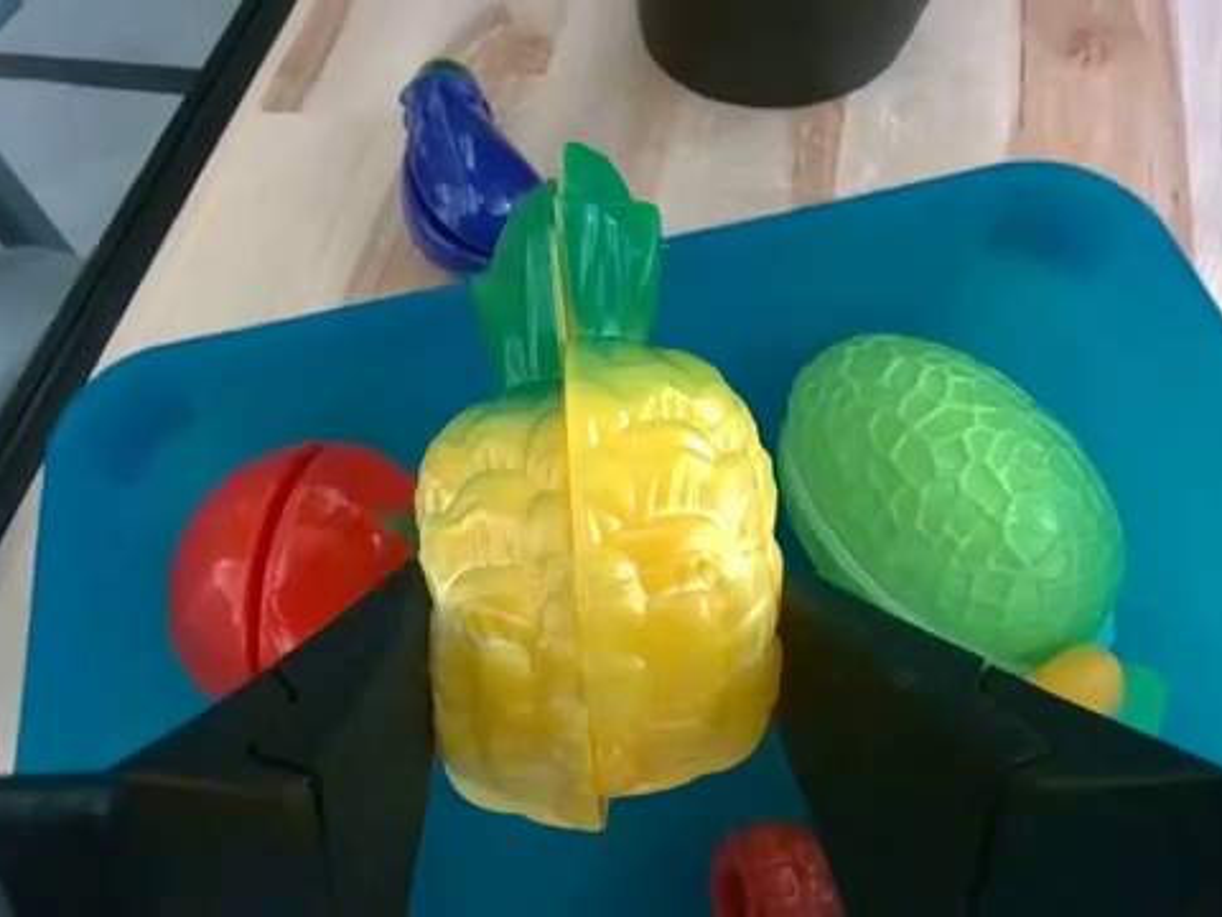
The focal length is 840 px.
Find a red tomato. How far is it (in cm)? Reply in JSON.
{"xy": [266, 599], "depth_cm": 13.5}
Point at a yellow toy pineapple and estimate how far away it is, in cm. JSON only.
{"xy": [599, 612], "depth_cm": 8.5}
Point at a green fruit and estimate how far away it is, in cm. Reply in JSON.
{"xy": [955, 497], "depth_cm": 13.4}
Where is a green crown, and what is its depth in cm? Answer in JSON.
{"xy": [561, 243], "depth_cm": 10.1}
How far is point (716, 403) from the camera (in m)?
0.093
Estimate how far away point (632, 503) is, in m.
0.087
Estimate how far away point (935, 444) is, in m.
0.138
